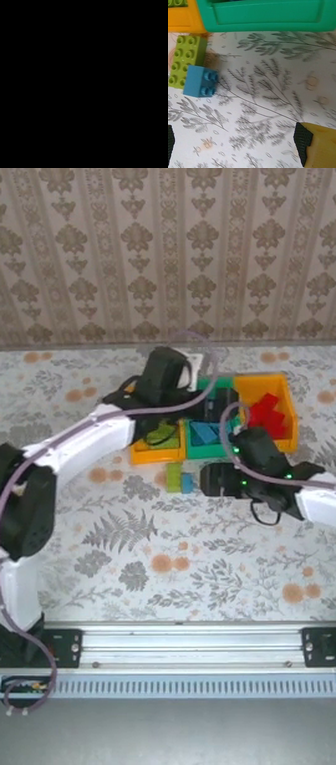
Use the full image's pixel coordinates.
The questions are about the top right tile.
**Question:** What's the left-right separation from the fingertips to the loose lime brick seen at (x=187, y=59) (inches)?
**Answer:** 2.0 in to the left

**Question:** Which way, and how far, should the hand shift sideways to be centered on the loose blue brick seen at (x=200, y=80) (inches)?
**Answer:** 1.3 in to the left

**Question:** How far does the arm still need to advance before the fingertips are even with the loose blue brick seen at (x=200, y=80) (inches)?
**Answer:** Around 2.8 in

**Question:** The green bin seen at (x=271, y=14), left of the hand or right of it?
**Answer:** Right

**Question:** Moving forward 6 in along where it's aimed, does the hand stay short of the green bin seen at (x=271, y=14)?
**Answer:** No

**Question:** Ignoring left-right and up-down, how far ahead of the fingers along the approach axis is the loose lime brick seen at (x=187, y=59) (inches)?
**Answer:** Around 3.9 in

